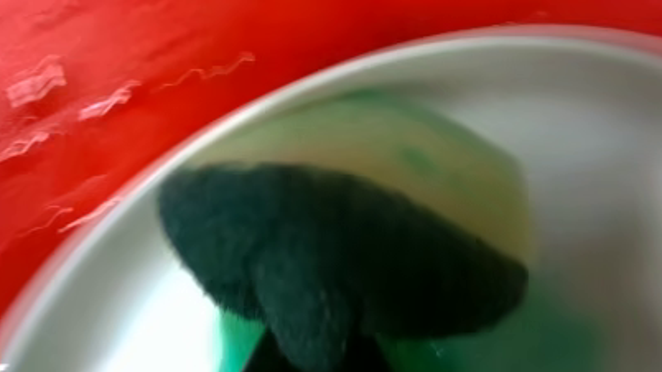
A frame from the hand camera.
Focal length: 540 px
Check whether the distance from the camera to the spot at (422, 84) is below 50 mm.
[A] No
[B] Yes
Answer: A
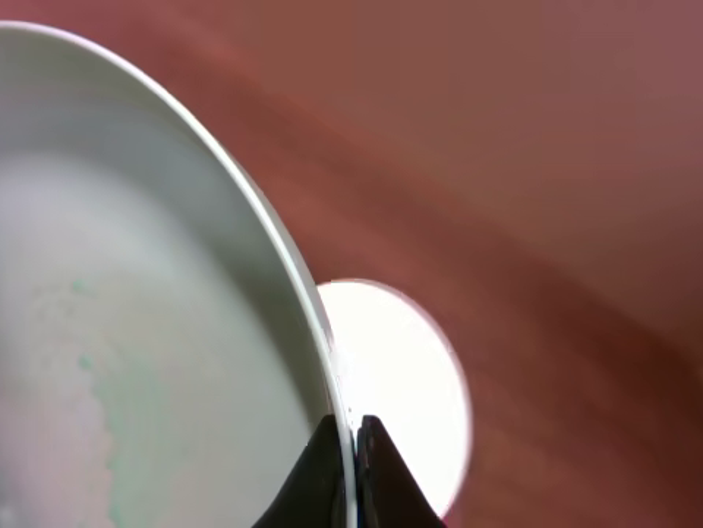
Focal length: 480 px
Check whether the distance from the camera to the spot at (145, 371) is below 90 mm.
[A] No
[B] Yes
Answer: A
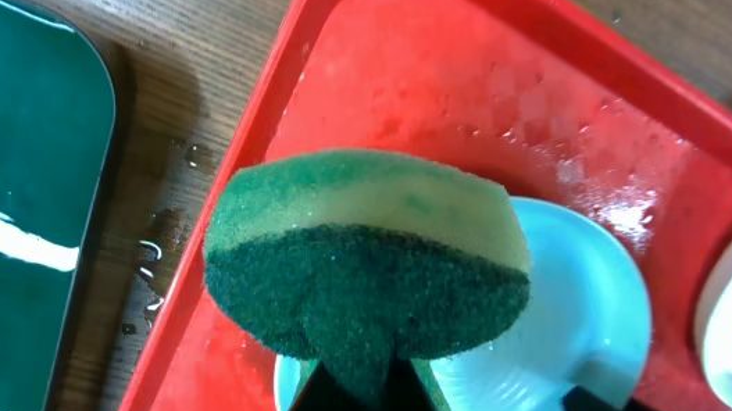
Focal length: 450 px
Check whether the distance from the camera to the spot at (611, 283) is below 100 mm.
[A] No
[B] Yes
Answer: A
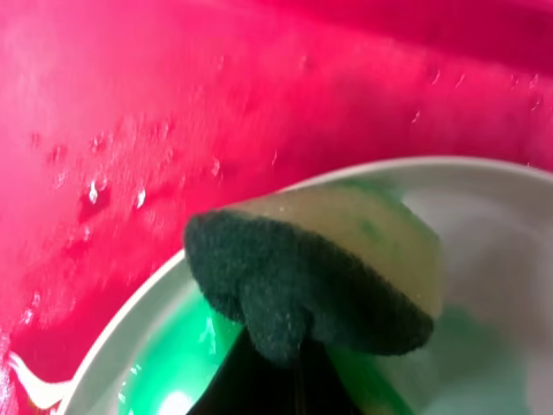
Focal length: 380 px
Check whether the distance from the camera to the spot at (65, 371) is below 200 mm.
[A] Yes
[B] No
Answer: A
